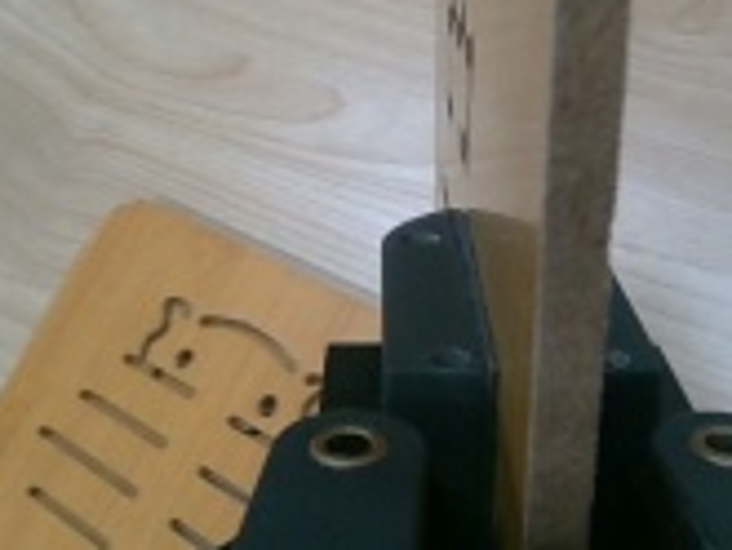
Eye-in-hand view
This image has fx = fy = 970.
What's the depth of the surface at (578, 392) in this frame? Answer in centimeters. 6.3 cm
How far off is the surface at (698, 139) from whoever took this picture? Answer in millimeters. 239 mm
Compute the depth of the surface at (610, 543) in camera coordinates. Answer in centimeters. 7.8 cm
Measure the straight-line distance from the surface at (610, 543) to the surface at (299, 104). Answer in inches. 9.2 in
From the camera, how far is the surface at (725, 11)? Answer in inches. 9.8 in
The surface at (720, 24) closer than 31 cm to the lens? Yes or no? yes
